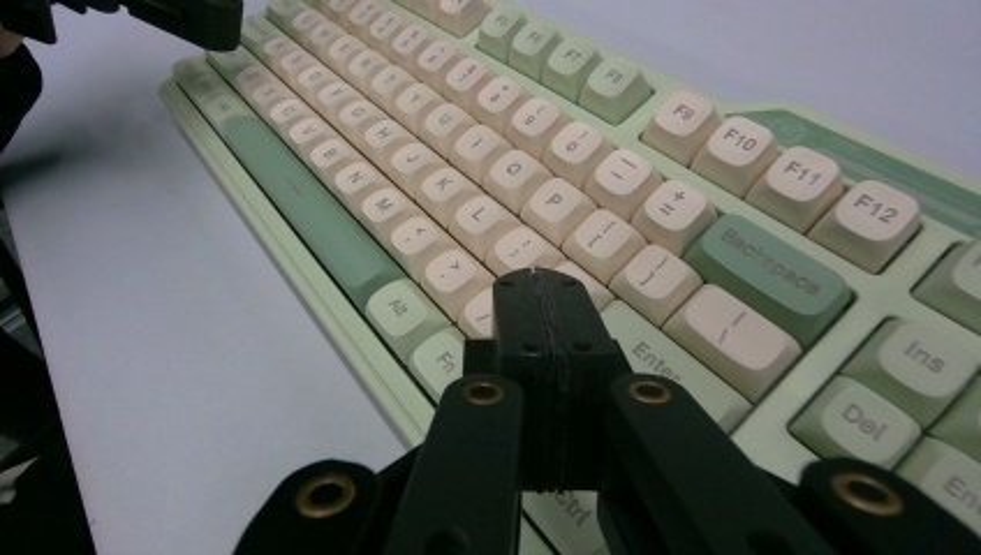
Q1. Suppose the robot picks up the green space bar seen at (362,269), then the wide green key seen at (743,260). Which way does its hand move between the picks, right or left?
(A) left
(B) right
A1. (B)

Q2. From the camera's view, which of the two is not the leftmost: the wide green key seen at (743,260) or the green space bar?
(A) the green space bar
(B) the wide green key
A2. (B)

